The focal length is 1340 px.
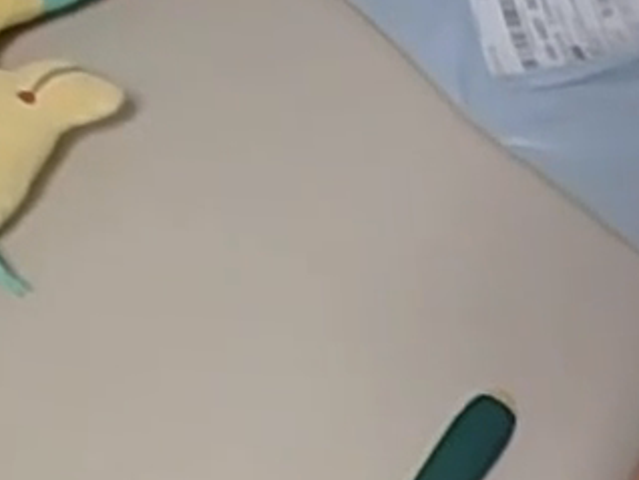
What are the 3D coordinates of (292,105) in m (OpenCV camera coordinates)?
(-0.015, -0.074, 0.729)

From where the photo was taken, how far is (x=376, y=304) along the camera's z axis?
0.72m

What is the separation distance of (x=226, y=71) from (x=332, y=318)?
0.15 m

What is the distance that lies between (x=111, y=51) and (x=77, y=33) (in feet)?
0.07

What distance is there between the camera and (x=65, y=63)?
0.69m

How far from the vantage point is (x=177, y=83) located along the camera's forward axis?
731 millimetres

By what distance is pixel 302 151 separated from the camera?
722 mm

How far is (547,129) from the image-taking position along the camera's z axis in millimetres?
696

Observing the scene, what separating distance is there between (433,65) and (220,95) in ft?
0.39

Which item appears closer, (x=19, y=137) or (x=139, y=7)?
(x=19, y=137)

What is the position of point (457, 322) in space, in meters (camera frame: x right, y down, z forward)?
(0.073, 0.043, 0.708)

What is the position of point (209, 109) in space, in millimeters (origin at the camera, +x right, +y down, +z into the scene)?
(-60, -71, 728)

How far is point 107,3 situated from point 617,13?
0.938 ft

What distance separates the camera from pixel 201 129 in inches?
28.57

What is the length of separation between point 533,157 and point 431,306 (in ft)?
0.31

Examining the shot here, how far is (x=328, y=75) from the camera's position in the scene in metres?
0.73

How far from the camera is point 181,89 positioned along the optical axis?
73.0 cm

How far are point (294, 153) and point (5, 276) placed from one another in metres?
0.17

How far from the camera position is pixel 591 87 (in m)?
0.70
